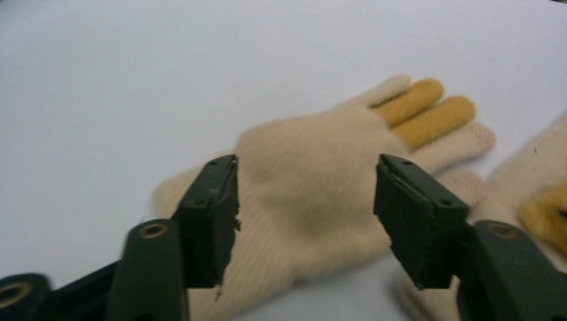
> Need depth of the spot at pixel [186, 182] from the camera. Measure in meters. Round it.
approx. 0.14 m
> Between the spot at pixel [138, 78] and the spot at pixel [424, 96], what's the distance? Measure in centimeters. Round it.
approx. 20 cm
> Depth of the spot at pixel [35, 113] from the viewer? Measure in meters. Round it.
approx. 0.20 m
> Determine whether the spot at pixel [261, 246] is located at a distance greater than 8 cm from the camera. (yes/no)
yes
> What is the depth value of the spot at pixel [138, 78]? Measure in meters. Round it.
approx. 0.22 m
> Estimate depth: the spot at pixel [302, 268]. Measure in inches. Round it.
approx. 5 in
